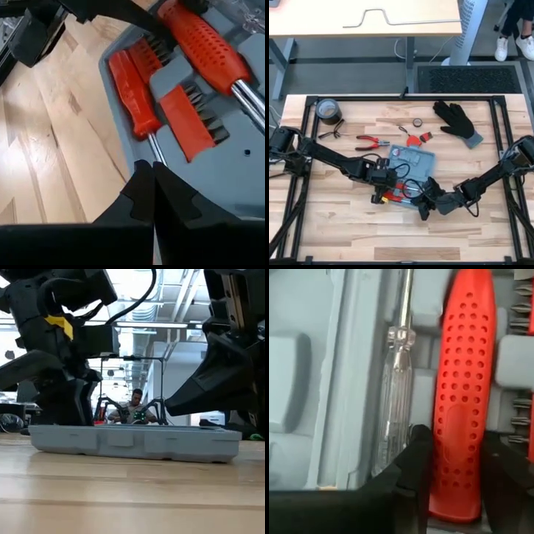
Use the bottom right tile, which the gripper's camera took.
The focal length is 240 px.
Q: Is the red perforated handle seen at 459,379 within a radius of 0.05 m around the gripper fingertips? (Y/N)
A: Y
